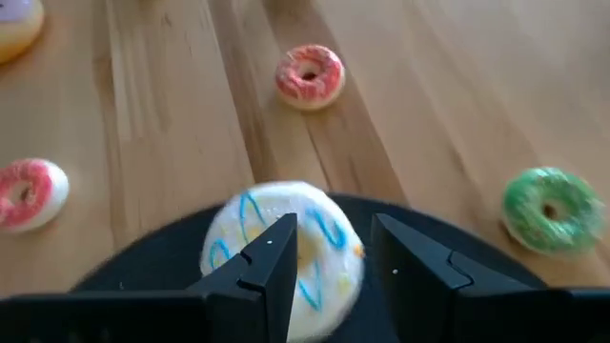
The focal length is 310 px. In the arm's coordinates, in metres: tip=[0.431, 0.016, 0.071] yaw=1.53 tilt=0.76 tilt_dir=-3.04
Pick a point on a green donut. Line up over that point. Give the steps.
Green donut: at (551, 207)
Spot straight below the gripper: (344, 245)
Error right in the image ≈ 0.108 m
Error up in the image ≈ 0.020 m
Image right, in the arm's axes = (cos(yaw), sin(yaw)) = (cos(1.53), sin(1.53)) = (0.041, 0.999)
Image up, in the arm's axes = (-sin(yaw), cos(yaw)) = (-0.999, 0.041)
Move = error right · image right + error up · image up = 0.108 · (0.041, 0.999) + 0.020 · (-0.999, 0.041) = (-0.016, 0.109) m
Goal = tip + move = (0.431, 0.016) + (-0.016, 0.109) = (0.415, 0.125) m
Length of the move = √((-0.016)² + 0.109²) = 0.110 m
Already lined up (within 0.02 m)? 0.110 ≥ 0.02, so no
